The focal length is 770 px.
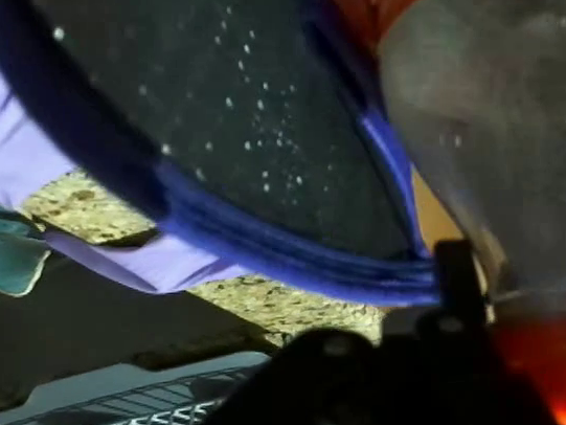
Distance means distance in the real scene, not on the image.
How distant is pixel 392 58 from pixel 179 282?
0.47 metres

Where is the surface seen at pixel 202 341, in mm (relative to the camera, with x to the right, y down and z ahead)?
(-74, 124, 755)

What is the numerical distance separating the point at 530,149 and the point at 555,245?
17 millimetres

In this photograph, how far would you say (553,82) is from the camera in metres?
0.13

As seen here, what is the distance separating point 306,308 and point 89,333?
0.850 feet

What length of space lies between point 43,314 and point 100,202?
0.41m

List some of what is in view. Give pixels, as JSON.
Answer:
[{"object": "clear plastic bottle", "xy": [542, 68]}, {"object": "blue bag", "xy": [280, 256]}]

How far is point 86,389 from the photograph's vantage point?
2.629 ft

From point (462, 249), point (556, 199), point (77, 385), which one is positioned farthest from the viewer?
point (77, 385)

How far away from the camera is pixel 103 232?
1.782 feet

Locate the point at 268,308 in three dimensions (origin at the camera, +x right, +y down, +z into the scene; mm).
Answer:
(-11, 85, 690)

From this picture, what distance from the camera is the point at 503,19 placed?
0.13m

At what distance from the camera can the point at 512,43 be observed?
12.8 centimetres

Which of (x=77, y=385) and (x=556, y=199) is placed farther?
(x=77, y=385)

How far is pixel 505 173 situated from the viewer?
13.2 centimetres

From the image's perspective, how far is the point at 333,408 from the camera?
0.367ft

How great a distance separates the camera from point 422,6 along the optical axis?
0.14 metres
